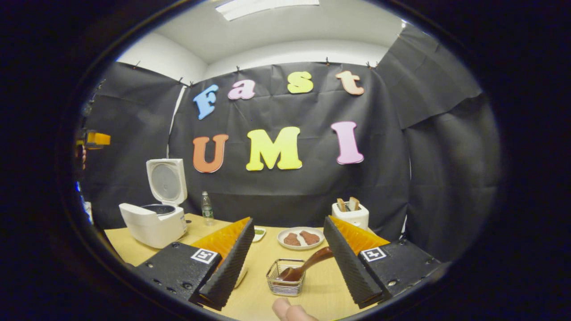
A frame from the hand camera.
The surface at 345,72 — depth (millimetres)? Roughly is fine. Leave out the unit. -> 875
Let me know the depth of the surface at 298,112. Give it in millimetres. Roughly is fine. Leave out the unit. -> 904
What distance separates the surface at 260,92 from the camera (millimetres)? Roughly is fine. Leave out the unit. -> 979
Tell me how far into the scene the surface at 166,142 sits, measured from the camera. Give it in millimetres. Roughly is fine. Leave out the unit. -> 895
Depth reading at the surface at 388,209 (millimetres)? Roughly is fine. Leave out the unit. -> 704
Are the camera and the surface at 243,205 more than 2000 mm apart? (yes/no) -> no
